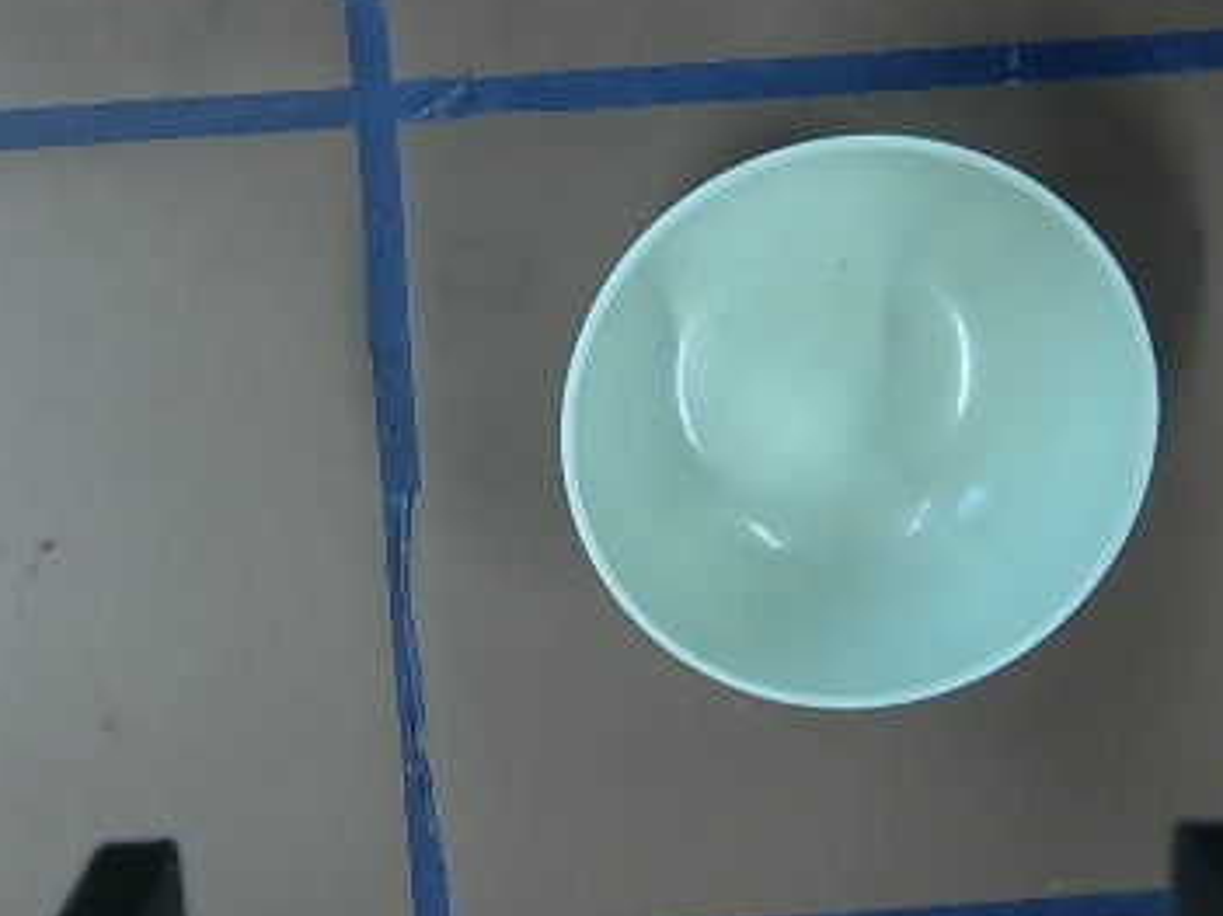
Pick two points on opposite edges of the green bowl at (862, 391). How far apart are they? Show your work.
True size ~ 13.4 cm
Edges: (577, 516), (1143, 328)
Apparent size = sqrt((1143 - 577)**2 + (516 - 328)**2) = 596 px
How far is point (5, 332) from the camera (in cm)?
40.6
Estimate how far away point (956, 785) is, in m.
0.444
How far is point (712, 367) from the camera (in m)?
0.410
